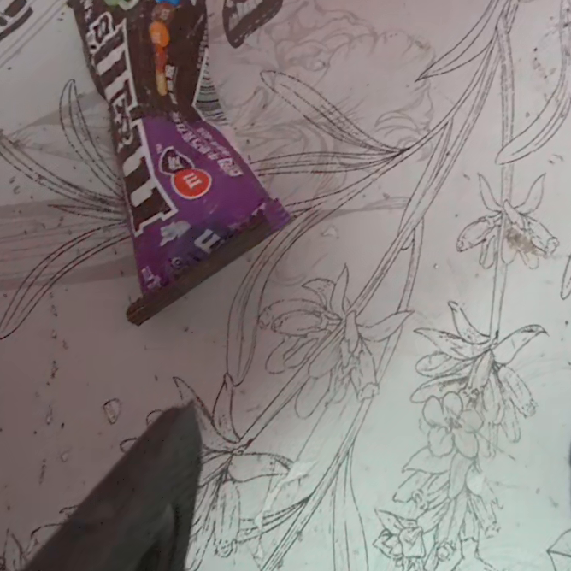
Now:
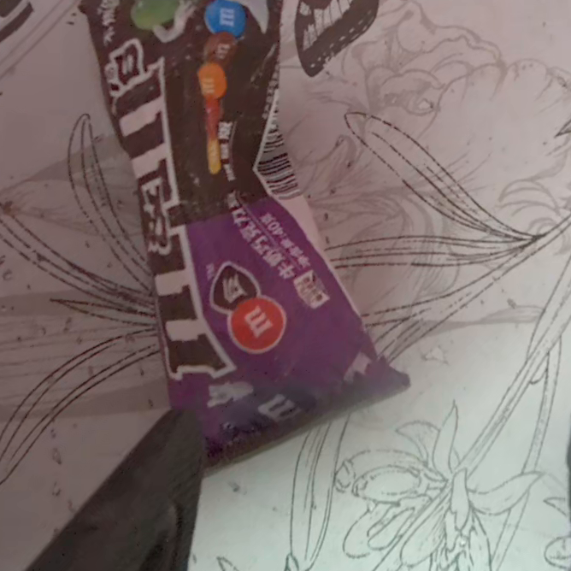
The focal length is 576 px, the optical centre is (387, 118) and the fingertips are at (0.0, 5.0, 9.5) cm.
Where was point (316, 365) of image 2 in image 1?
[233, 208]
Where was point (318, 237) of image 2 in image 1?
[240, 148]
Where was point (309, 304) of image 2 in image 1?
[229, 174]
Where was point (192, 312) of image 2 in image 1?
[147, 175]
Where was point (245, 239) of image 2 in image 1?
[185, 140]
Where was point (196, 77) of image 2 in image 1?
[147, 30]
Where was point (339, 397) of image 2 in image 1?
[249, 228]
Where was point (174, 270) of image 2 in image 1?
[135, 151]
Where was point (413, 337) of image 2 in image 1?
[313, 221]
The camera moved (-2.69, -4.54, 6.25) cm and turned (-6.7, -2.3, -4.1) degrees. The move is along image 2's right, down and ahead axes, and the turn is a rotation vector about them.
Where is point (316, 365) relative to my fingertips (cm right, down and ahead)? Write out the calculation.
In image 1: (233, 208)
Lens distortion: small
With the camera's turn undone = (233, 208) rotated by (6.7, 2.3, 4.1) degrees = (255, 129)
Disparity in y = 129 - 365 = -236 px
Pixels from centre = 129 - 118 = 11 px
Depth = (focal length · move down - pixels from centre · move ahead) / disparity = (576 · (-4.54) - 11 · 6.25) / (-236) = (-2615.04 - 68.75) / (-236) = -2683.79 / (-236) = 11.4 cm
Right of the camera ≈ -1.4 cm
Down from the camera ≈ 4.6 cm
From the fingertips = (right, down, depth) - fingertips = (-1.4, 4.6, 11.4) - (0.0, 5.0, 9.5) = (-1.4, -0.4, 1.9) cm
Is that point where the fingertips would close? no
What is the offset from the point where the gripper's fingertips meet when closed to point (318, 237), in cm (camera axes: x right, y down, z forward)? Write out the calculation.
In image 1: (240, 148)
Lens distortion: small
With the camera's turn undone = (240, 148) rotated by (6.7, 2.3, 4.1) degrees = (265, 71)
Disparity in y = 71 - 237 = -166 px
Pixels from centre = 71 - 118 = -47 px
Depth = (focal length · move down - pixels from centre · move ahead) / disparity = (576 · (-4.54) - (-47) · 6.25) / (-166) = (-2615.04 - (-293.75)) / (-166) = -2321.29 / (-166) = 14.0 cm
Right of the camera ≈ -1.7 cm
Down from the camera ≈ 2.7 cm
From the fingertips = (right, down, depth) - fingertips = (-1.7, 2.7, 14.0) - (0.0, 5.0, 9.5) = (-1.7, -2.3, 4.5) cm
Is that point where the fingertips would close? no
